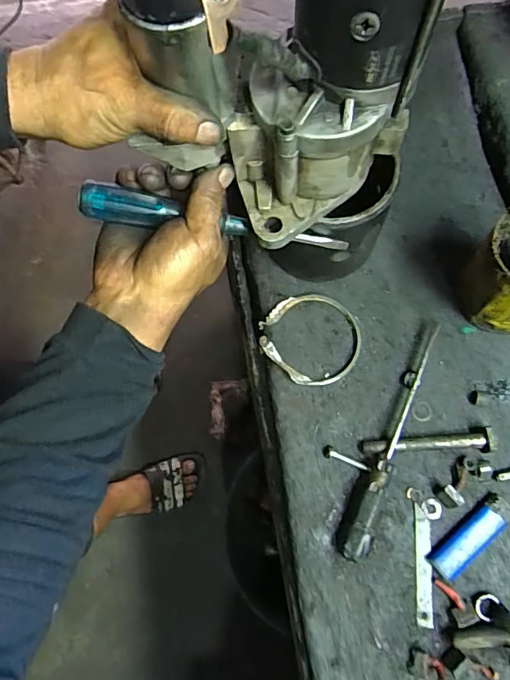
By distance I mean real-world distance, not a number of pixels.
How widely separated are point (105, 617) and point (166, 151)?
1057mm

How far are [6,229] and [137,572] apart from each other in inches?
37.60

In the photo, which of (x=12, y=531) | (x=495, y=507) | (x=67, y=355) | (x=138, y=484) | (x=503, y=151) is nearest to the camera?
(x=12, y=531)

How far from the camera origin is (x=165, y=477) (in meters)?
1.10

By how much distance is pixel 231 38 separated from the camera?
0.650ft

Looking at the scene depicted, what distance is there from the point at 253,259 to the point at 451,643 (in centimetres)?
36.5

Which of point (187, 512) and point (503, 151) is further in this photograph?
point (187, 512)

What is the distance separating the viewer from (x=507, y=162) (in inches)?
18.70

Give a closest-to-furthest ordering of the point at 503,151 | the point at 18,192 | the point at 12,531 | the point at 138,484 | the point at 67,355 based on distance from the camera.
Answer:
the point at 12,531 → the point at 67,355 → the point at 503,151 → the point at 138,484 → the point at 18,192

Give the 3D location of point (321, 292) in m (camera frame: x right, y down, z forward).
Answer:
(0.065, -0.046, 0.453)

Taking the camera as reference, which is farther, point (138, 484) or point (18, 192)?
point (18, 192)

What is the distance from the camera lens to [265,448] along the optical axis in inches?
17.76

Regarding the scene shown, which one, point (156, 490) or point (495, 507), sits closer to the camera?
point (495, 507)

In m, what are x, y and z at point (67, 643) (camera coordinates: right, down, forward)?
(-0.386, 0.627, 1.012)

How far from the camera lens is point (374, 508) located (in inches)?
14.99

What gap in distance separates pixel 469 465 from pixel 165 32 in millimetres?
375

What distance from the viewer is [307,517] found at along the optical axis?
40.2 cm

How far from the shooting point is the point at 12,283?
4.199ft

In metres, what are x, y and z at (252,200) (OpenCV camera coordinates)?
(-0.001, -0.103, 0.349)

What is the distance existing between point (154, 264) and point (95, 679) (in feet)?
3.42

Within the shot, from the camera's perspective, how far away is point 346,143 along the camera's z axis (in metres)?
0.29

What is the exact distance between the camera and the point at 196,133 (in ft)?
0.92

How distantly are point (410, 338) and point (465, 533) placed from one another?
170mm
